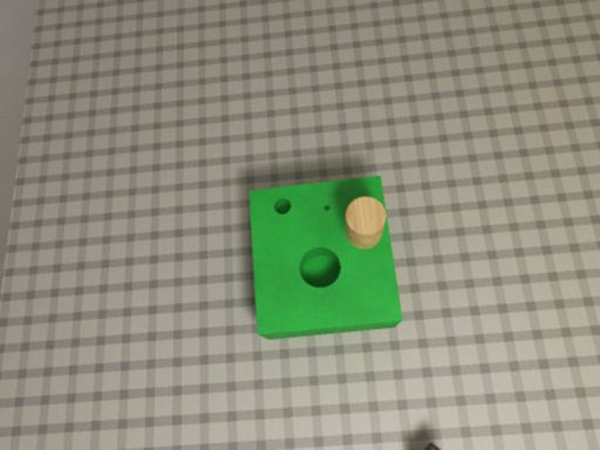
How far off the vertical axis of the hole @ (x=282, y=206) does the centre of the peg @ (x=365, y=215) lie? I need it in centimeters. 8.4
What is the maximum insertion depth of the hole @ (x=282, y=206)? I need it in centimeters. 1.7
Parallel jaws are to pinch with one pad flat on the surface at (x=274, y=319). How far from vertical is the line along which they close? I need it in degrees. 0
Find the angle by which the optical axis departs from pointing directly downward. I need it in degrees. 18
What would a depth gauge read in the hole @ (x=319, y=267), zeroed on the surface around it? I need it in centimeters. 3.4
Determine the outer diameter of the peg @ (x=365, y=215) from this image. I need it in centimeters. 3.5
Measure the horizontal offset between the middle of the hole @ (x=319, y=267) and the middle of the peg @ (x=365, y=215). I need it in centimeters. 5.5
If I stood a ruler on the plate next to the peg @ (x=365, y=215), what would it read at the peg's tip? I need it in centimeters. 4.8
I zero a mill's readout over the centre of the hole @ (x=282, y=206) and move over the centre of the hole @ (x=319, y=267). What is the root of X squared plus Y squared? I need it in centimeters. 7.3
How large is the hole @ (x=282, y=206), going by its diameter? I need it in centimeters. 1.7
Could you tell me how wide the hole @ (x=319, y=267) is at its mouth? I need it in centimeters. 4.0
